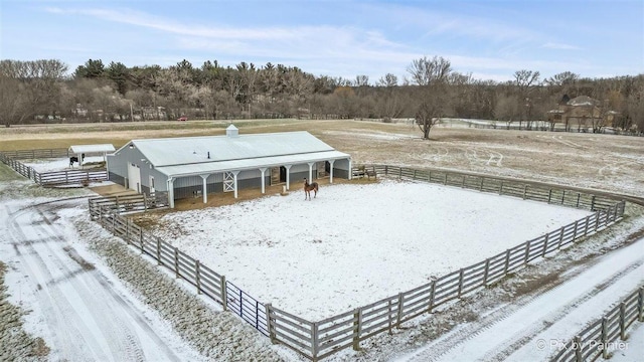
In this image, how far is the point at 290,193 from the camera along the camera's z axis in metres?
27.8

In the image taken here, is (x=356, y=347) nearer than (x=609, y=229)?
Yes

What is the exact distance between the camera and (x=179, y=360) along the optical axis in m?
9.88

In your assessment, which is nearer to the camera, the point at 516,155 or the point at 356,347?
the point at 356,347

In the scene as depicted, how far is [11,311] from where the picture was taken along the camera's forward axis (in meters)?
12.0

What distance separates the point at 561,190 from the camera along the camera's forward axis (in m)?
30.0

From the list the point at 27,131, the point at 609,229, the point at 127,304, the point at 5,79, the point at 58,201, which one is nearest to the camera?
the point at 127,304

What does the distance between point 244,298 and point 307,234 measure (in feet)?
22.7

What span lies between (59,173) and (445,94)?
6003cm

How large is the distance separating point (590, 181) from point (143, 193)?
35059mm

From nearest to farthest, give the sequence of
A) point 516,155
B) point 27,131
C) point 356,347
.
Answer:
point 356,347 → point 516,155 → point 27,131

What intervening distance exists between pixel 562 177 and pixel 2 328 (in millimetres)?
39398

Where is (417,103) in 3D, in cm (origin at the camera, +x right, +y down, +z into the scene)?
(1678, -1376, 7125)

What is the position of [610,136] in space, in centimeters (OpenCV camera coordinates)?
(5001, -777, 7006)

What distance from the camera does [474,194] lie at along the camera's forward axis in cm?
2852

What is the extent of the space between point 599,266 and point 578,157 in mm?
37262

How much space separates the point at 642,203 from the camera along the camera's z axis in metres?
26.6

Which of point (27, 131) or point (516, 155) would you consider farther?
point (27, 131)

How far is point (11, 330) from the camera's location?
1104 cm

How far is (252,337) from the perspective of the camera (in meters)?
10.8

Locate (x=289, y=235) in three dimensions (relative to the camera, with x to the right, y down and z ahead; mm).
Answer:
(-1535, 2574, 18953)

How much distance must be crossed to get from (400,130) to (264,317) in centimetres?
6890

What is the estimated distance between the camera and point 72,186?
29.6 m
